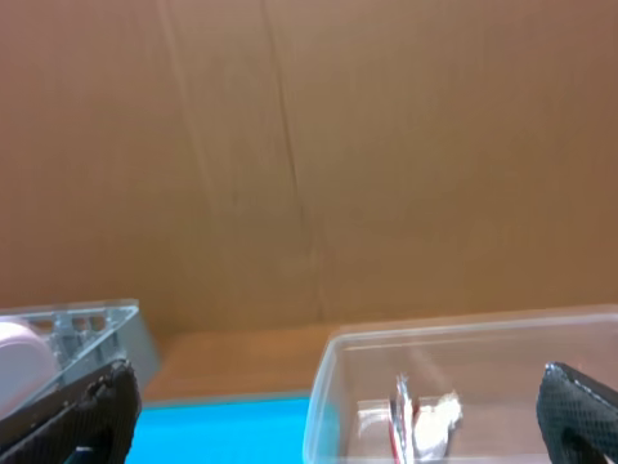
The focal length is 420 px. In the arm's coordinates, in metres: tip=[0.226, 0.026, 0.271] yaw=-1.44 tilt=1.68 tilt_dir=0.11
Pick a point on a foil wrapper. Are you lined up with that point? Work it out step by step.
Foil wrapper: at (424, 425)
Where the gripper would land if it went straight down: below the picture
Gap right in the picture ≈ 0.043 m
Gap up in the picture ≈ 0.254 m
Picture right, in the arm's axes = (cos(yaw), sin(yaw)) = (cos(-1.44), sin(-1.44)) = (0.130, -0.991)
Picture up, in the arm's axes = (-sin(yaw), cos(yaw)) = (0.991, 0.130)
Move = gap right * picture right + gap up * picture up = 0.043 * (0.130, -0.991) + 0.254 * (0.991, 0.130) = (0.257, -0.010) m
Goal = tip + move = (0.226, 0.026) + (0.257, -0.010) = (0.483, 0.016) m
Distance to move = sqrt(0.257^2 + (-0.010)^2) = 0.257 m
Lined up (within 0.02 m)? 0.257 >= 0.02, so no
